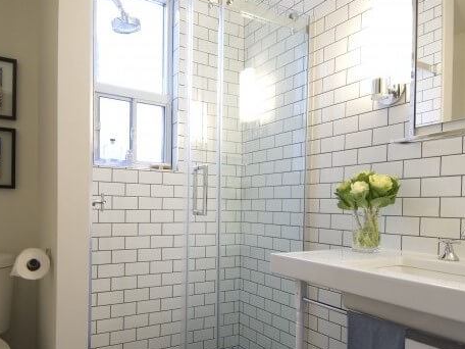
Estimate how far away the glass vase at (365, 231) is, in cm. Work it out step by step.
Opposite edges: (366, 208), (366, 252)
Actual size ≈ 20.6 cm
Apparent size = 252 − 208 = 44 px
Focal length ≈ 360 px
Distance = focal length × actual size ÷ apparent size = 360 × 20.6 ÷ 44 = 168.5 cm
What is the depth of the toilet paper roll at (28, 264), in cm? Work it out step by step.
Opposite edges: (12, 266), (50, 266)
Actual size ≈ 17.7 cm
Apparent size = 50 − 12 = 38 px
Distance = focal length × actual size ÷ apparent size = 360 × 17.7 ÷ 38 = 167.7 cm
